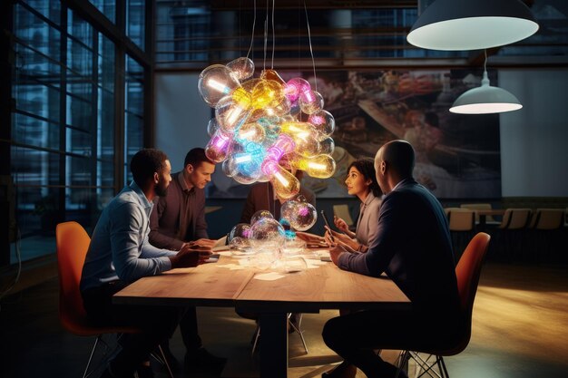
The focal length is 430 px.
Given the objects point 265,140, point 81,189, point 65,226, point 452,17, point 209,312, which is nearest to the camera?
point 452,17

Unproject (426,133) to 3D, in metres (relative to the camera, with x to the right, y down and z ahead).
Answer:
(3.16, -1.22, 9.43)

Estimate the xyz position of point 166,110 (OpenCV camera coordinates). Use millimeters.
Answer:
(-2715, -1824, 9844)

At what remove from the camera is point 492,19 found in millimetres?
2334

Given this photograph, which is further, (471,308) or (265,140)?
(265,140)

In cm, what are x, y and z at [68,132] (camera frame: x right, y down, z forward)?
(-324, -84, 640)

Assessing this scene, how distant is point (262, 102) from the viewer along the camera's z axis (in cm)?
277

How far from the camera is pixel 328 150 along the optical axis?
319 cm

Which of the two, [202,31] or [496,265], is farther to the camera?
[202,31]

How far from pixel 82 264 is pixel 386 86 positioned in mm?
8311

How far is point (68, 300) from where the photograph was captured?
7.39ft

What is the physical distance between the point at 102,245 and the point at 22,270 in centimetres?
399

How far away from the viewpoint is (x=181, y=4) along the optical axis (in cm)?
945

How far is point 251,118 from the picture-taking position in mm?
2850

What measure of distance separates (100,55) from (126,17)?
142 cm

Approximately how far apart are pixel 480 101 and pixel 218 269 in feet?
13.9

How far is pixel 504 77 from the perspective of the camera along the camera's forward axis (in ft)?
31.2

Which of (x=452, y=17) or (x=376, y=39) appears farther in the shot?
(x=376, y=39)

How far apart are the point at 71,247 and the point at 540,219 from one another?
7.80 metres

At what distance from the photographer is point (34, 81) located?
5.59 m

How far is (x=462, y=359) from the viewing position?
311 centimetres

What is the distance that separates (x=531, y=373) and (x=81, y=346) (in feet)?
10.6

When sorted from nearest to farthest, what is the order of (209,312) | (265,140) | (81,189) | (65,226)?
(65,226) < (265,140) < (209,312) < (81,189)
